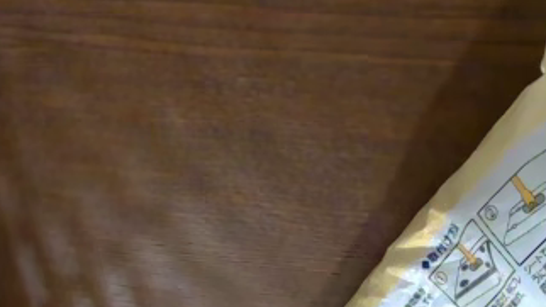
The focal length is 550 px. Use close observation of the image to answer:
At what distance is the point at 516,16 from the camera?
0.16 meters

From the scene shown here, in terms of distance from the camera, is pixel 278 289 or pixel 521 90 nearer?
pixel 521 90

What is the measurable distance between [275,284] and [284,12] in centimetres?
10.0

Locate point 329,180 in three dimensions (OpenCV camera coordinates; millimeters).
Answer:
(20, 10, 193)

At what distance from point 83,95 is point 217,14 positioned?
0.06m

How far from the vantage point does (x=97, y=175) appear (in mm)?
230

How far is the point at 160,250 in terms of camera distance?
229 millimetres

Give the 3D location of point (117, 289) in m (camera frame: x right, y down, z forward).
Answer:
(-0.065, 0.058, 0.243)

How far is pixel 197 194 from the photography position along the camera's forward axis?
0.21m

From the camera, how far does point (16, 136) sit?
0.785 feet

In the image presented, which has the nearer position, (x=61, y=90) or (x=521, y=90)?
(x=521, y=90)

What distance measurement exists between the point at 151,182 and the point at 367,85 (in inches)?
3.66

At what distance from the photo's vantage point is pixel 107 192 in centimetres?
23.1

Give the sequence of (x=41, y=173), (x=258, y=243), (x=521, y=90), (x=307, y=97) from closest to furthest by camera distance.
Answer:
(x=521, y=90)
(x=307, y=97)
(x=258, y=243)
(x=41, y=173)

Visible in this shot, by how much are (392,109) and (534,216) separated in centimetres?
6.2

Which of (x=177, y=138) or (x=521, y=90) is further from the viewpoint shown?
(x=177, y=138)

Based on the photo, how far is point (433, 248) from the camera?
0.17 metres

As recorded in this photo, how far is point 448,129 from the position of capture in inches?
6.79

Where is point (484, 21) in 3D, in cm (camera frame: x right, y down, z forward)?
(6.3, -4.0, 16.0)

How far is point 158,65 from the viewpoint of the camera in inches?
8.12

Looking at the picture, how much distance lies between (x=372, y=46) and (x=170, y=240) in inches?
4.37

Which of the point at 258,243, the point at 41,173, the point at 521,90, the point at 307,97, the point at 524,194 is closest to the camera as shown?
the point at 524,194

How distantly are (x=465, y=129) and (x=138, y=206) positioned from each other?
130 mm
